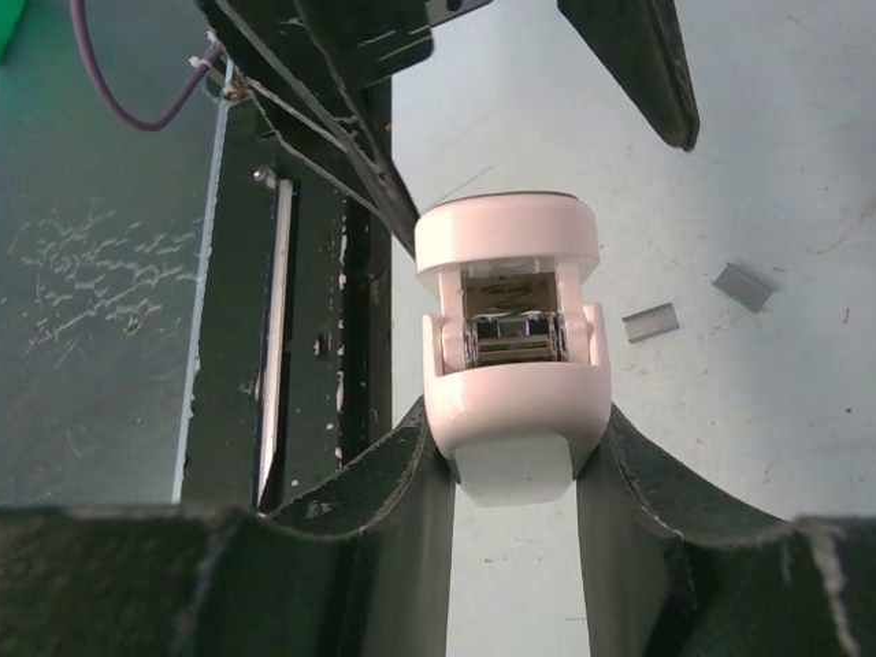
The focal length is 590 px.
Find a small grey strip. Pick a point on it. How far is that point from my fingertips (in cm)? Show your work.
Where the fingertips would meet: at (520, 395), depth: about 14.9 cm
Small grey strip: at (652, 322), depth: about 30.1 cm
Forward = object depth - fingertip depth = 30.1 - 14.9 = 15.2 cm
Right of the fingertips: about 6.6 cm
Down from the fingertips: about -2.0 cm
Straight-line distance = sqrt(forward^2 + right^2 + down^2) = sqrt(15.2^2 + 6.6^2 + (-2.0)^2) = 16.7 cm
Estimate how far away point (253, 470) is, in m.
0.36
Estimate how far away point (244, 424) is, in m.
0.37
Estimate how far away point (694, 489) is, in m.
0.08
